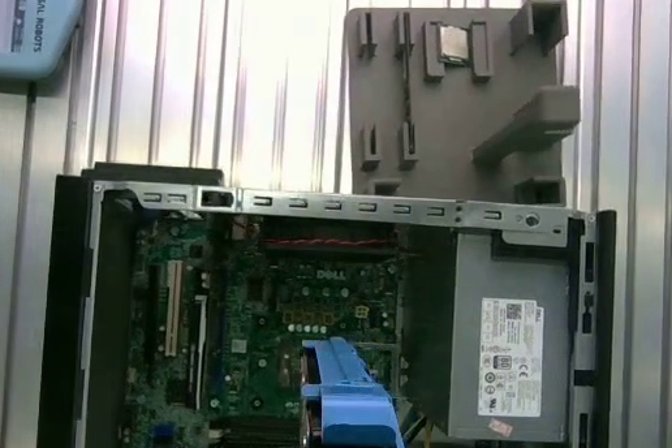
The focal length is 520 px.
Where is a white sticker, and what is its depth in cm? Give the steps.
Location: (511, 323)
Opposite edges: (509, 416), (513, 299)
Apparent span = √((513 - 509)² + (416 - 299)²) = 117 px
True span ≈ 7.8 cm
Distance from the camera = focal length · true span / apparent span = 520 · 7.8 / 117 = 34.7 cm
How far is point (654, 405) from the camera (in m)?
0.51
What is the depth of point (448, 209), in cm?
33.2
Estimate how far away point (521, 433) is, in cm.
34.1
